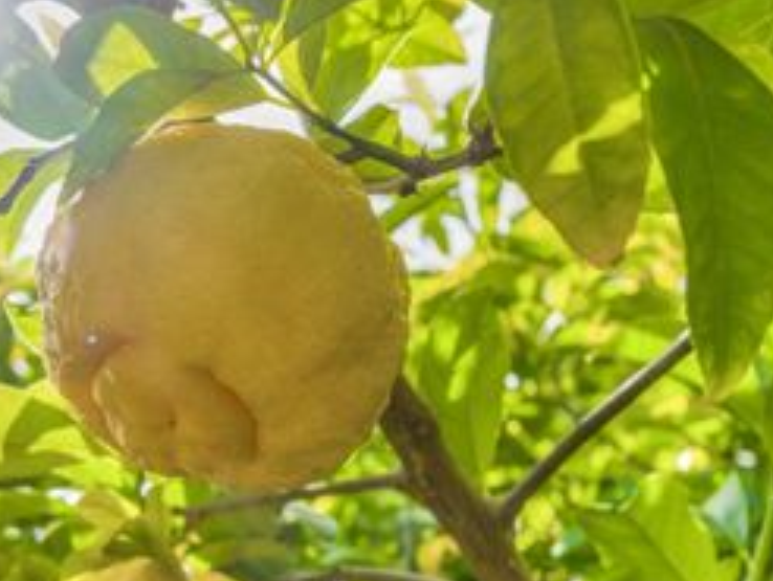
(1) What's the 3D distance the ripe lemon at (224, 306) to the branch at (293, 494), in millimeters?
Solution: 242 mm
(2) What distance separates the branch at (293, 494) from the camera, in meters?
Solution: 0.740 m
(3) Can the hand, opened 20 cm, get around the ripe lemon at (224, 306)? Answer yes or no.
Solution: yes
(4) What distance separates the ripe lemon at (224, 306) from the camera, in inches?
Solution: 19.9 in
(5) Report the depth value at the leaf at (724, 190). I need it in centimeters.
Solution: 47.6 cm
